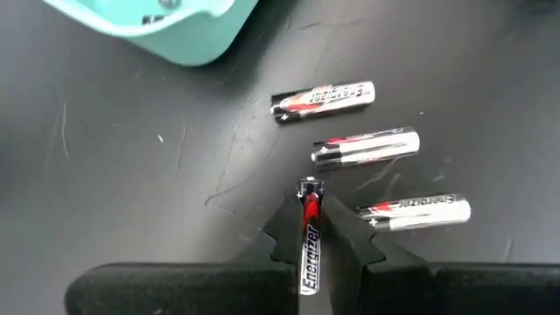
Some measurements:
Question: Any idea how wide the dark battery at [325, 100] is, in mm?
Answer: 13 mm

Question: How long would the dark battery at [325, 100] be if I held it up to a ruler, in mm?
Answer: 53 mm

